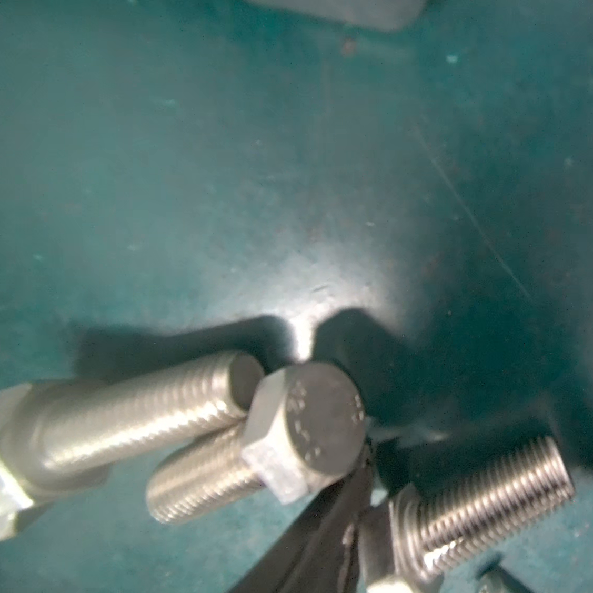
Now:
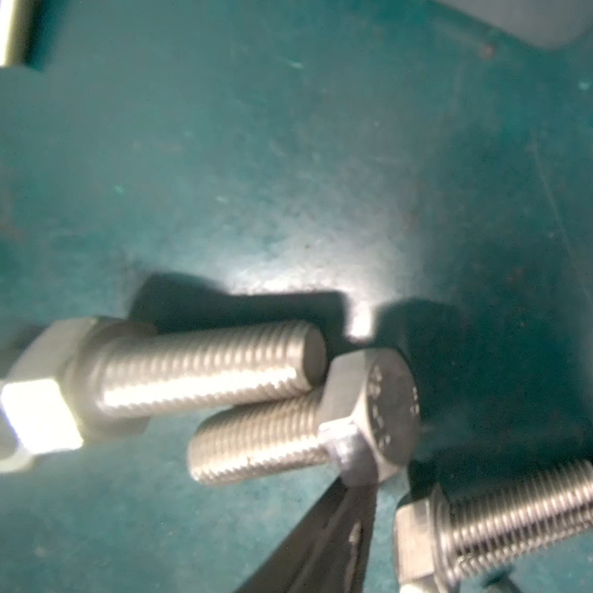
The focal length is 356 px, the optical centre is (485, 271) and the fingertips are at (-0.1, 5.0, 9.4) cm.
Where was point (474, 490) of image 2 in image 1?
[443, 485]
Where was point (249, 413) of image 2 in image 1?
[195, 448]
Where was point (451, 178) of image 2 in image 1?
[343, 180]
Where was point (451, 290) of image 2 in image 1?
[372, 292]
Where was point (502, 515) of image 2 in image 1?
[467, 505]
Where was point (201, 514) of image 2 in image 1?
[191, 551]
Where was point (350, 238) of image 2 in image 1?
[262, 260]
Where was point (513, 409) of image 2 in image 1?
[463, 399]
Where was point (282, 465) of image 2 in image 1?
[229, 493]
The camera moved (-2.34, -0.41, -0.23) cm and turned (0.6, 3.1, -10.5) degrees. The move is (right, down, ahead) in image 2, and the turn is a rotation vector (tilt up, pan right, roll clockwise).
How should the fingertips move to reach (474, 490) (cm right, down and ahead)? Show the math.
In image 1: (443, 485)
Lens distortion: small
With the camera's turn undone = (443, 485) rotated by (-0.6, -3.1, 10.5) degrees = (384, 479)
Shift in x = 384 - 474 = -90 px
Pixels from centre = 384 - 485 = -101 px
Depth = (focal length * move right - pixels from centre * move ahead) / shift = (356 * (-2.34) - (-101) * (-0.23)) / (-90) = (-833.04 - 23.23) / (-90) = -856.27 / (-90) = 9.5 cm
Right of the camera ~ -0.3 cm
Down from the camera ~ 5.5 cm
Offset = (right, down, depth) - fingertips = (-0.3, 5.5, 9.5) - (-0.1, 5.0, 9.4) = (-0.2, 0.5, 0.1) cm
Between the fingers? yes
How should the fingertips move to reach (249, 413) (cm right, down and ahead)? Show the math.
In image 1: (195, 448)
Lens distortion: small
With the camera's turn undone = (195, 448) rotated by (-0.6, -3.1, 10.5) degrees = (130, 401)
Shift in x = 130 - 249 = -119 px
Pixels from centre = 130 - 485 = -355 px
Depth = (focal length * move right - pixels from centre * move ahead) / shift = (356 * (-2.34) - (-355) * (-0.23)) / (-119) = (-833.04 - 81.65) / (-119) = -914.69 / (-119) = 7.7 cm
Right of the camera ~ -5.2 cm
Down from the camera ~ 2.9 cm
Offset = (right, down, depth) - fingertips = (-5.2, 2.9, 7.7) - (-0.1, 5.0, 9.4) = (-5.1, -2.1, -1.7) cm
Between the fingers? no
